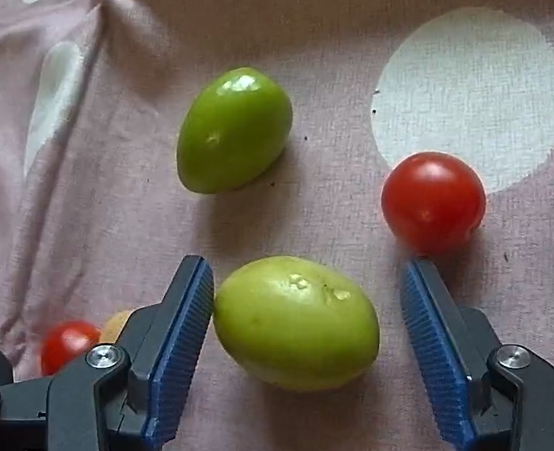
From where the camera sits, does the green fruit at x=296, y=320 lie nearer than the spot at x=318, y=170? yes
What's the range from the camera to the spot at x=121, y=99? 195 millimetres from the camera.
What's the distance to the spot at x=395, y=65 from the camera position? That's 154 millimetres.
The spot at x=253, y=167 and the spot at x=136, y=85: which is further from the camera? I think the spot at x=136, y=85.
I want to know how far the spot at x=58, y=385 is from the camera. It's about 74 millimetres away.
If you stretched a string from the spot at x=121, y=99 straight to the green fruit at x=296, y=320, how long would it be? I'd say 135 millimetres.
